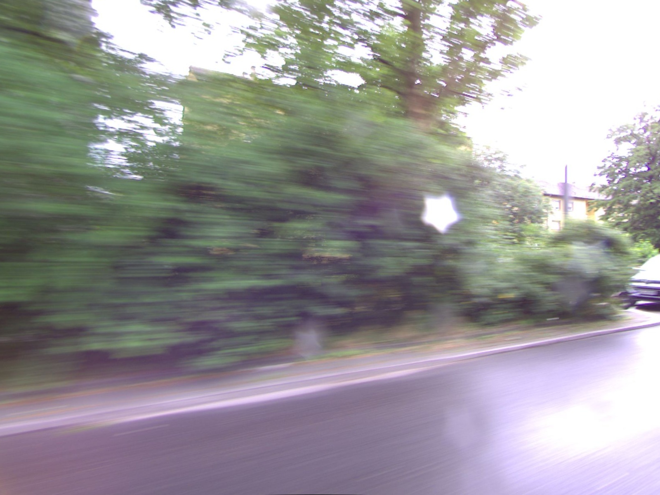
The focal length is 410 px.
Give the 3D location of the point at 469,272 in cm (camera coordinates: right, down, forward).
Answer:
(231, 40, 678)

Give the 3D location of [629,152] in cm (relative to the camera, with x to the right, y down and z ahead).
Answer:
(2243, -688, 3109)

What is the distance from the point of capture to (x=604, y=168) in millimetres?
35845

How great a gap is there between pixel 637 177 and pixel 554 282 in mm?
30577

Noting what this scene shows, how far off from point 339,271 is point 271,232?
1339 mm

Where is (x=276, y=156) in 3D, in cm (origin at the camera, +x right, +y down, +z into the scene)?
(-62, -101, 465)

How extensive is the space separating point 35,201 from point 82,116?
92 centimetres

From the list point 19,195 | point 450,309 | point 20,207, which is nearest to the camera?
point 20,207

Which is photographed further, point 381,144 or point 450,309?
point 450,309

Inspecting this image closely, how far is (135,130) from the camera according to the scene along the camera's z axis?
15.4ft

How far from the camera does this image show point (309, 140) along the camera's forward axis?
4.60m

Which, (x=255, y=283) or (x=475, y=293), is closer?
(x=255, y=283)

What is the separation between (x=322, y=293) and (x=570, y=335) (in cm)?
494

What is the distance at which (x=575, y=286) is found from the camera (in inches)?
385

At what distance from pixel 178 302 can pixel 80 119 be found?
6.42 ft

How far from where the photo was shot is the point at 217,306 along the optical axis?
13.4ft

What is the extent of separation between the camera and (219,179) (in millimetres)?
4162

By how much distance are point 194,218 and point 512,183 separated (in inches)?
1169

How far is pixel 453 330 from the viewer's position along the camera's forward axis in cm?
683

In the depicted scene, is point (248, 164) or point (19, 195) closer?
point (19, 195)

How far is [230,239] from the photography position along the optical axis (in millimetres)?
4011

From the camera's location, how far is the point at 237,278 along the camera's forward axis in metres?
4.02

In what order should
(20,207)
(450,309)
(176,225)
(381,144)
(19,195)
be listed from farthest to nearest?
(450,309)
(381,144)
(176,225)
(19,195)
(20,207)
